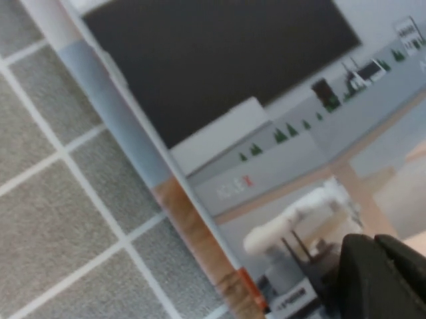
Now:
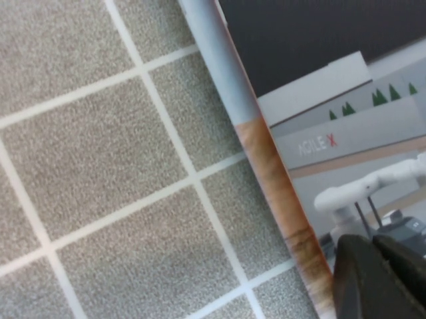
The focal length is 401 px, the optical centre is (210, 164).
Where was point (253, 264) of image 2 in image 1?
[191, 312]
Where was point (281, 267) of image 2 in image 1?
[219, 311]
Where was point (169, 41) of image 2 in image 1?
[84, 122]
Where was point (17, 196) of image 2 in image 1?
out of view
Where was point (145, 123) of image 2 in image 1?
[72, 200]
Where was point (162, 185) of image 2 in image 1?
[96, 253]
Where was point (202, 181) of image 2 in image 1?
[132, 242]
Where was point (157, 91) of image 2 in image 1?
[79, 169]
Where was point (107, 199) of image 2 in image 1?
[47, 275]
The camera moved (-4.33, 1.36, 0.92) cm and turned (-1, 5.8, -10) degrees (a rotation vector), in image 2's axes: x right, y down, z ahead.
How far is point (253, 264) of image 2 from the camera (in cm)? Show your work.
Same point in image 1: (191, 312)
Lens distortion: small
With the camera's turn undone = (191, 312) rotated by (1, -5.8, 10) degrees = (125, 297)
Disparity in x = 125 - 253 = -128 px
Pixels from centre = 125 - 210 = -85 px
Depth = (focal length * move right - pixels from centre * move ahead) / disparity = (401 * (-4.33) - (-85) * 0.92) / (-128) = (-1736.33 - (-78.2)) / (-128) = -1658.13 / (-128) = 13.0 cm
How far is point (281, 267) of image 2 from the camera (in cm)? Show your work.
Same point in image 1: (219, 311)
Lens distortion: small
With the camera's turn undone = (219, 311) rotated by (1, -5.8, 10) degrees = (154, 300)
Disparity in x = 154 - 281 = -127 px
Pixels from centre = 154 - 210 = -56 px
Depth = (focal length * move right - pixels from centre * move ahead) / disparity = (401 * (-4.33) - (-56) * 0.92) / (-127) = (-1736.33 - (-51.52)) / (-127) = -1684.81 / (-127) = 13.3 cm
